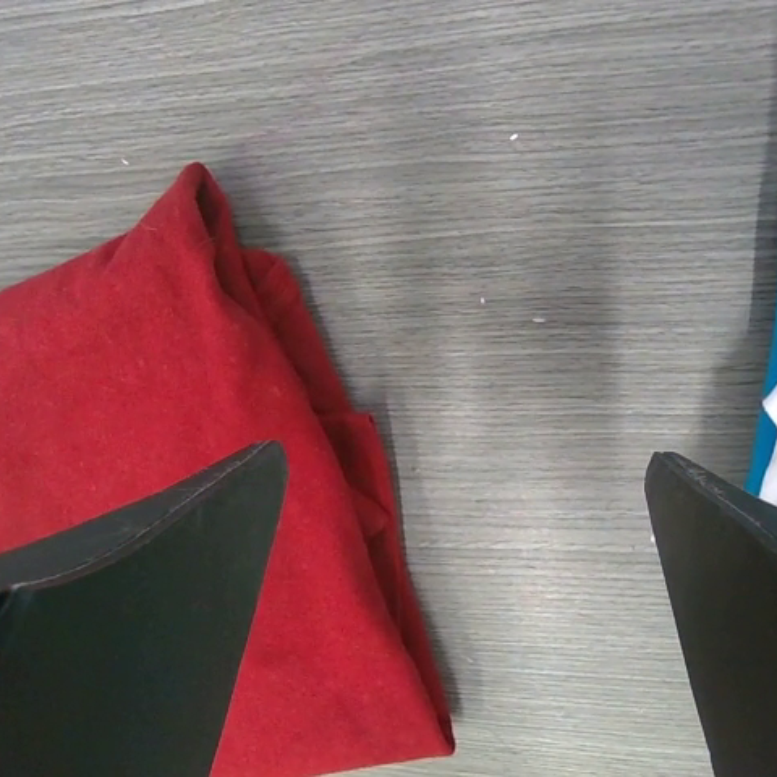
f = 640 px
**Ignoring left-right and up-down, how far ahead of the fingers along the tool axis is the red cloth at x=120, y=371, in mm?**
about 63mm

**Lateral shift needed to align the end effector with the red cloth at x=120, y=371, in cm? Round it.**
left by 12cm

